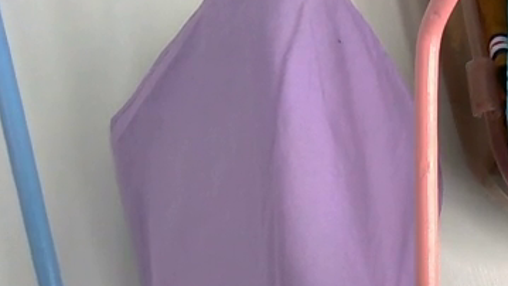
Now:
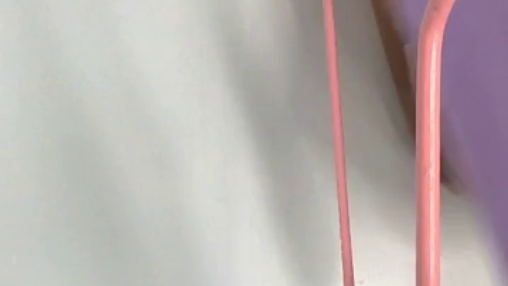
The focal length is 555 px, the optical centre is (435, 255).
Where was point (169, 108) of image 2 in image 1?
hidden
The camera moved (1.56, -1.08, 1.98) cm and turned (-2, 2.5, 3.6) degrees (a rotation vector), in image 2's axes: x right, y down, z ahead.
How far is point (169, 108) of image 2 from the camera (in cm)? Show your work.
In image 1: hidden, so can't triangulate
Estimated depth: about 36.8 cm
